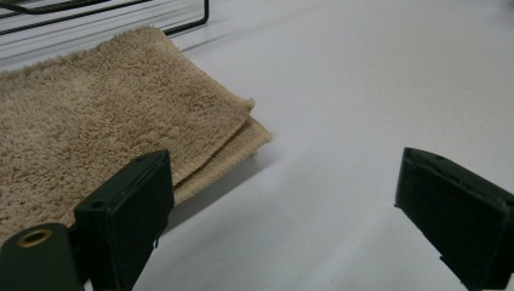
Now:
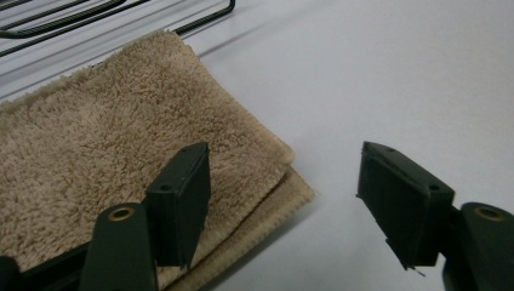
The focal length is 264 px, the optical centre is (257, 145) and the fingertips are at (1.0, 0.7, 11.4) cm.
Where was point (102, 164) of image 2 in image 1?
[92, 118]
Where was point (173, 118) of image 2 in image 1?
[156, 85]
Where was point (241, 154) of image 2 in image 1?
[213, 112]
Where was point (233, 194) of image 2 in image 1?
[206, 138]
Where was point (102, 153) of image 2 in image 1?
[92, 110]
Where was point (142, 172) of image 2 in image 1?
[128, 124]
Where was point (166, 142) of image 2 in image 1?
[150, 102]
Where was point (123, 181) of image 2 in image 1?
[111, 130]
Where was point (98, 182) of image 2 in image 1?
[89, 130]
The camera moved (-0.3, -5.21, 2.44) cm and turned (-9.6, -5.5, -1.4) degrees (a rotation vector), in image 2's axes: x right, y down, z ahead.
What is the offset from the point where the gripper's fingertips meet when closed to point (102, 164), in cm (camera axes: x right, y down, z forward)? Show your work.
In image 1: (92, 118)
Lens distortion: small
Corrected for the turn = (92, 118) rotated by (9.6, 5.5, 1.4) degrees = (122, 71)
Parallax in y = 71 − 164 = -93 px
Pixels from centre = 71 − 145 = -74 px
Depth = (focal length × move down − pixels from centre × move ahead) ÷ parallax = (264 × (-5.21) − (-74) × 2.44) ÷ (-93) = (-1375.44 − (-180.56)) ÷ (-93) = -1194.88 ÷ (-93) = 12.8 cm
Right of the camera = (x − centre x) × depth ÷ focal length = (102 − 257) × 12.8 ÷ 264 = -7.5 cm
Down from the camera = (y − centre y) × depth ÷ focal length = (164 − 145) × 12.8 ÷ 264 = 0.9 cm
Offset = (right, down, depth) − fingertips = (-7.5, 0.9, 12.8) − (1.0, 0.7, 11.4) = (-8.5, 0.2, 1.4) cm
Between the fingers? no
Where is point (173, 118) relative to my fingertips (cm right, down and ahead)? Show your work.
In image 1: (156, 85)
Lens distortion: small
Corrected for the turn = (156, 85) rotated by (9.6, 5.5, 1.4) degrees = (182, 37)
Parallax in y = 37 − 118 = -81 px
Pixels from centre = 37 − 145 = -108 px
Depth = (focal length × move down − pixels from centre × move ahead) ÷ parallax = (264 × (-5.21) − (-108) × 2.44) ÷ (-81) = (-1375.44 − (-263.52)) ÷ (-81) = -1111.92 ÷ (-81) = 13.7 cm
Right of the camera = (x − centre x) × depth ÷ focal length = (173 − 257) × 13.7 ÷ 264 = -4.4 cm
Down from the camera = (y − centre y) × depth ÷ focal length = (118 − 145) × 13.7 ÷ 264 = -1.4 cm
Offset = (right, down, depth) − fingertips = (-4.4, -1.4, 13.7) − (1.0, 0.7, 11.4) = (-5.4, -2.1, 2.3) cm
Between the fingers? no
